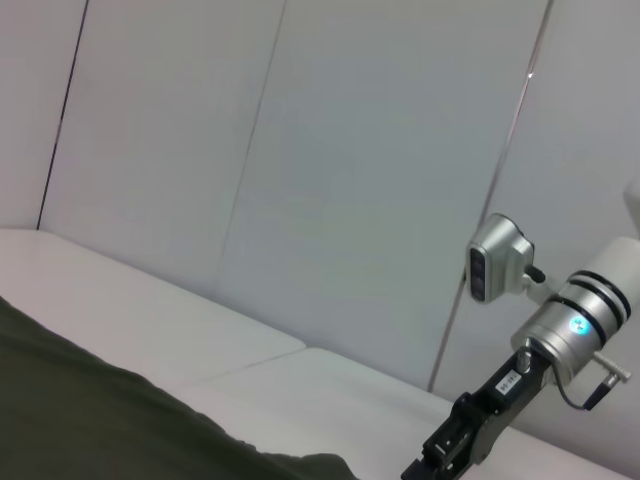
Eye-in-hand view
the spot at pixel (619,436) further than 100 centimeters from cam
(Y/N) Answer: N
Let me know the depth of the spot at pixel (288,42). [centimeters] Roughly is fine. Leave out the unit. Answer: 90
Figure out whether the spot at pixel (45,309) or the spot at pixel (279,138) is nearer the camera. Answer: spot at pixel (45,309)
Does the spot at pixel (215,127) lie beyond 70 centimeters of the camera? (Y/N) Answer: Y
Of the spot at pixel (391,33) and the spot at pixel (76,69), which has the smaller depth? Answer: spot at pixel (391,33)
